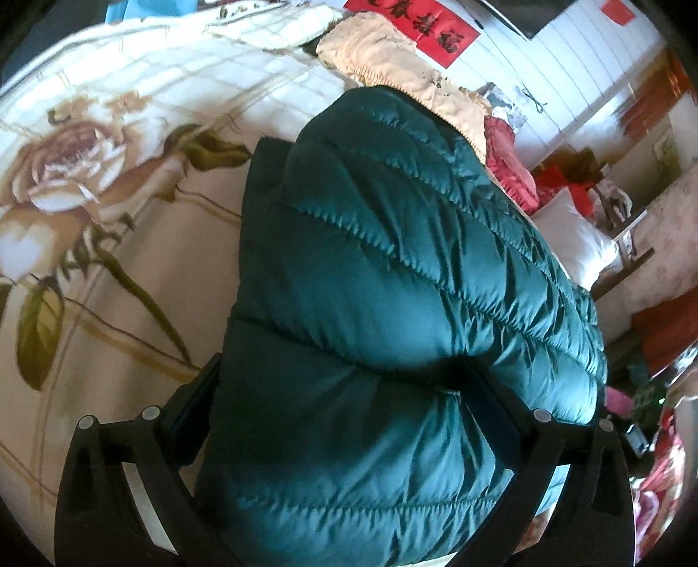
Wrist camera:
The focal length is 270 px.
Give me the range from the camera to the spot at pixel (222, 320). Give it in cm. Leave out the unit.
12.4
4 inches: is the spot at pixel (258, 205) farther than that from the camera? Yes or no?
yes
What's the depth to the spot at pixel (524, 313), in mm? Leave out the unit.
108
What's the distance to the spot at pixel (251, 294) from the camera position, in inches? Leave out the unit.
3.2
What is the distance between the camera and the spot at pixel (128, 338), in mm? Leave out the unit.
93
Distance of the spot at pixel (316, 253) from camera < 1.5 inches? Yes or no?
no
